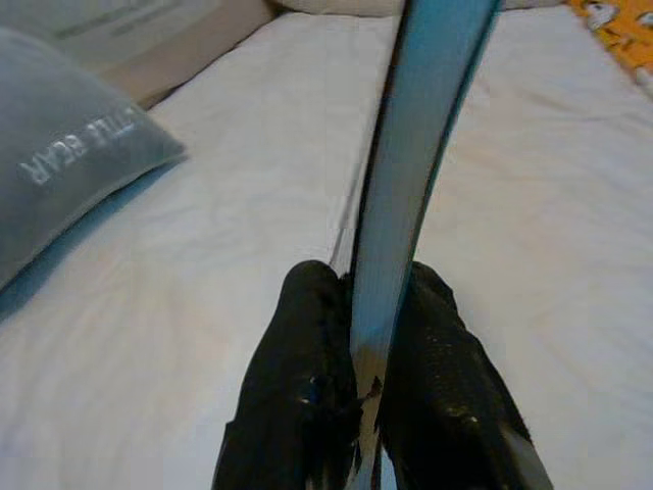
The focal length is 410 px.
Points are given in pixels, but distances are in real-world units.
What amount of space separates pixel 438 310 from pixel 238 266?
304 millimetres

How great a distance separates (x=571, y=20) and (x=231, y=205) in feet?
2.562

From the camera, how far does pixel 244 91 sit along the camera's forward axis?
2.149 ft

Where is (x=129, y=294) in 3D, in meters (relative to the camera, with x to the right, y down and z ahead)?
(-0.164, 0.044, 0.342)

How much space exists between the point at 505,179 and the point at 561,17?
59.6 cm

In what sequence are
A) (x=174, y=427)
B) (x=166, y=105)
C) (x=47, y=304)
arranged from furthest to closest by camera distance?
(x=166, y=105)
(x=47, y=304)
(x=174, y=427)

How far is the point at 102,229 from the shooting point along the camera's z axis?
410 millimetres

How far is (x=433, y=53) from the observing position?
0.186 feet

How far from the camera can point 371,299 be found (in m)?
0.065

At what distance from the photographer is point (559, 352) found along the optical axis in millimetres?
280

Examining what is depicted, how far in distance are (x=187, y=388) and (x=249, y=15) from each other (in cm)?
82.2

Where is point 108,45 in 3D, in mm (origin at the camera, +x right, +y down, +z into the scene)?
(-307, -275, 575)

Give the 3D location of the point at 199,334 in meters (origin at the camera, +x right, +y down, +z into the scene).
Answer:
(-0.095, 0.070, 0.307)

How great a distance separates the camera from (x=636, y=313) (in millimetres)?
298

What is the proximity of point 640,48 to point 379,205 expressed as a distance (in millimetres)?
803

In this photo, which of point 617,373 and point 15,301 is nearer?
point 617,373

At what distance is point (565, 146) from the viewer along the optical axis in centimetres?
46.9

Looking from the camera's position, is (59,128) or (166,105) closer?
(59,128)

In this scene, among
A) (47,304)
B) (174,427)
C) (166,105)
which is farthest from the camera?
(166,105)

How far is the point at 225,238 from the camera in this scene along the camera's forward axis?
1.273ft

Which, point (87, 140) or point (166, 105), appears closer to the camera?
point (87, 140)

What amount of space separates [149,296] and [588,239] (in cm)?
37.8

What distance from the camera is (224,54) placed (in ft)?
2.610
